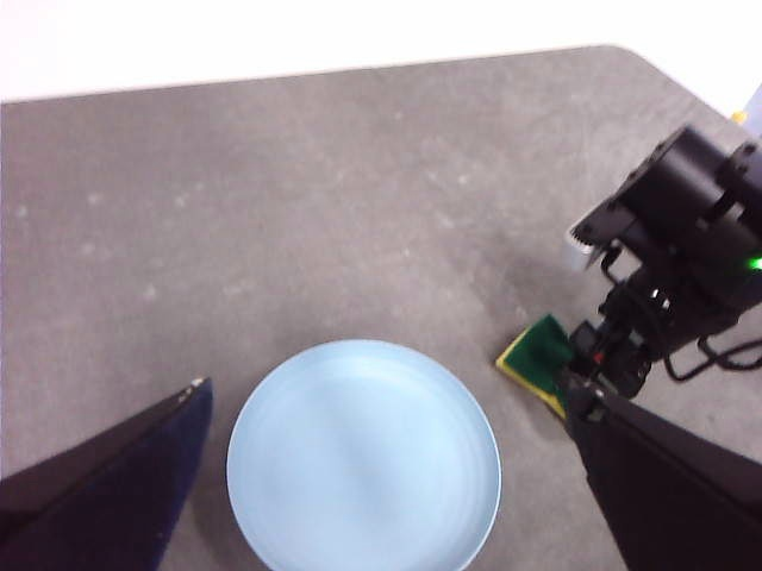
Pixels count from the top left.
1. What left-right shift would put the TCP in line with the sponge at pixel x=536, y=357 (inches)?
That's 5.2 inches to the right.
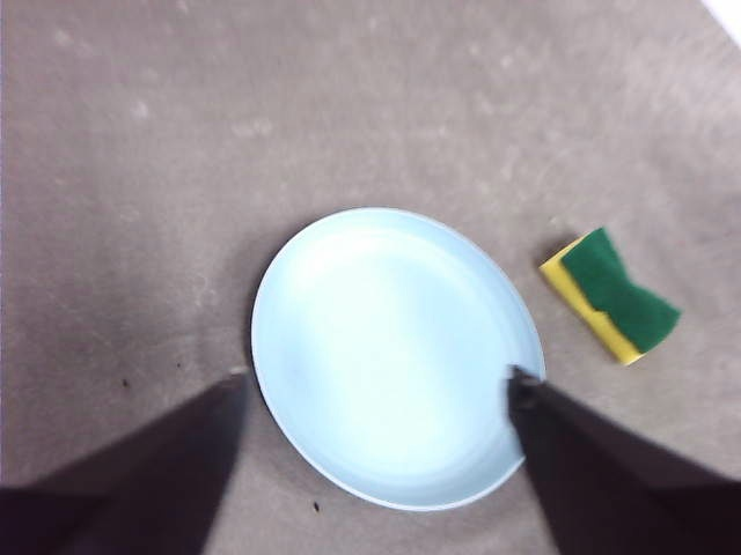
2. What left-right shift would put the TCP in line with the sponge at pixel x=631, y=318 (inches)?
That's 7.8 inches to the right.
